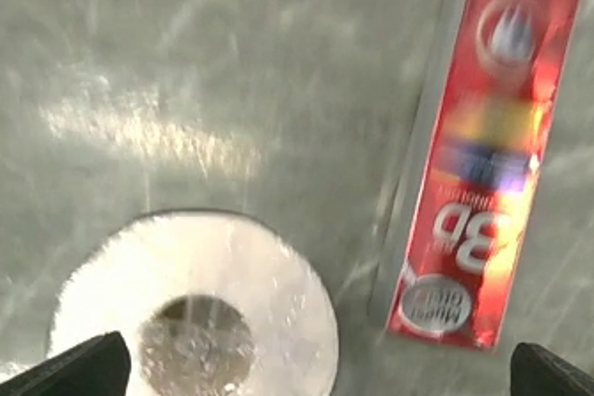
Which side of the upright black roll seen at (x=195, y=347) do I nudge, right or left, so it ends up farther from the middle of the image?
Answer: Right
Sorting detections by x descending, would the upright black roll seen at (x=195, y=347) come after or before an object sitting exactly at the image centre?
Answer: After
